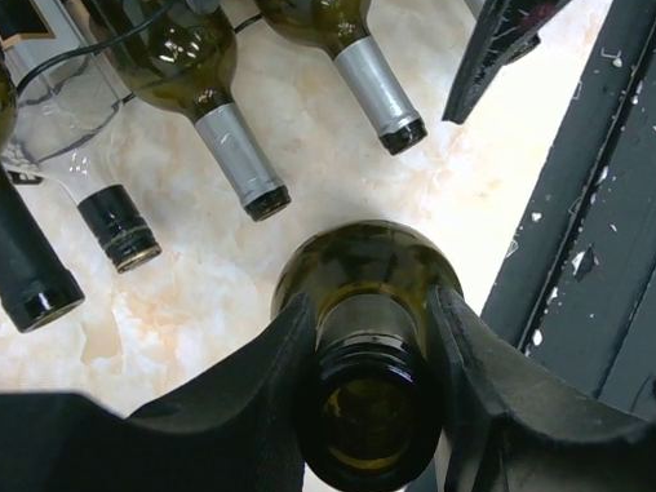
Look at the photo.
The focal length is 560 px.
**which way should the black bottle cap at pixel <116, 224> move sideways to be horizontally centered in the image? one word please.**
Right.

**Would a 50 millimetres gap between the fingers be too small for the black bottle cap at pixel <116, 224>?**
Nope.

